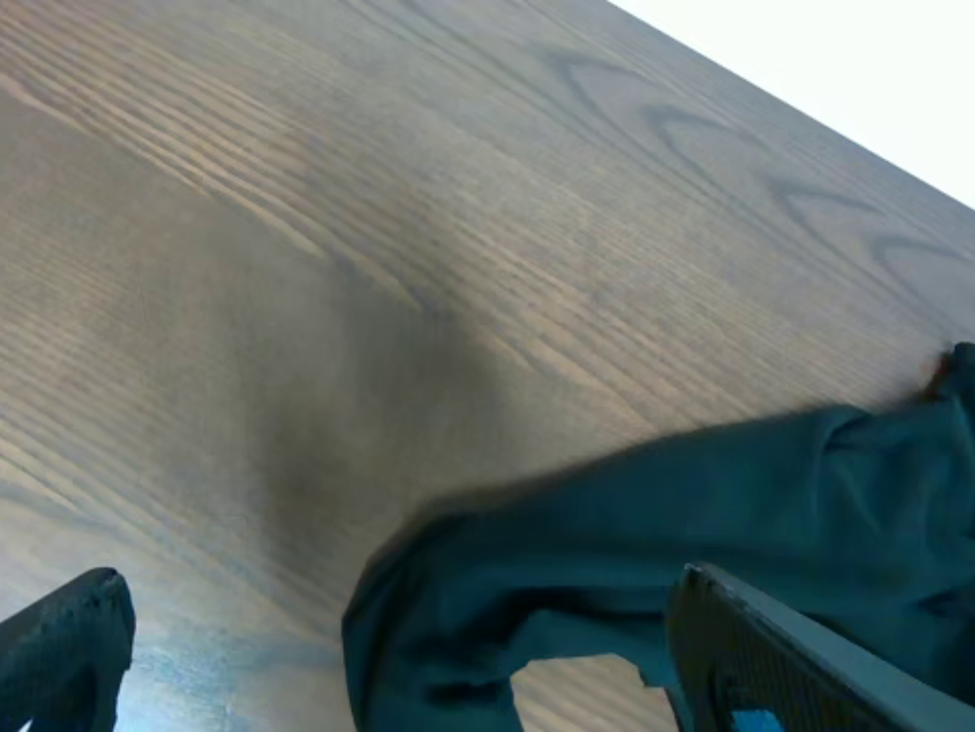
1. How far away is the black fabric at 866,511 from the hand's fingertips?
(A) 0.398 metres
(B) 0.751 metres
(A) 0.398 metres
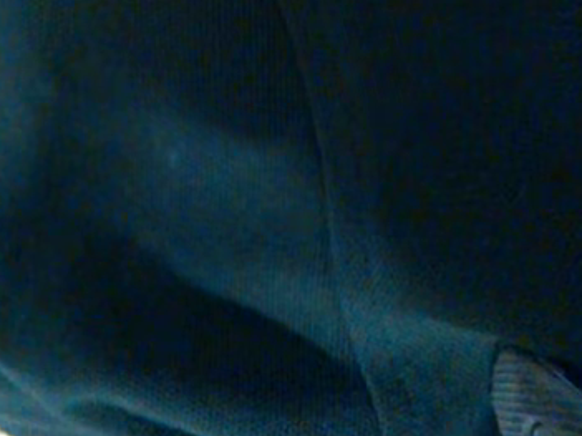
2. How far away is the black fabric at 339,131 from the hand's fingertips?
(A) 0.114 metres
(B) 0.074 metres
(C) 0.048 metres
(C) 0.048 metres
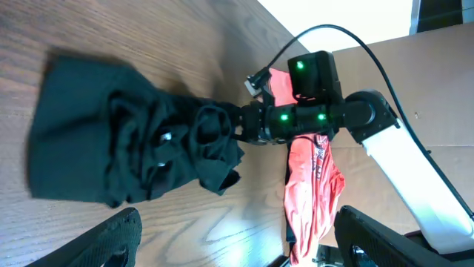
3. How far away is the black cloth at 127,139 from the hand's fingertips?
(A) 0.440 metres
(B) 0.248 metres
(B) 0.248 metres
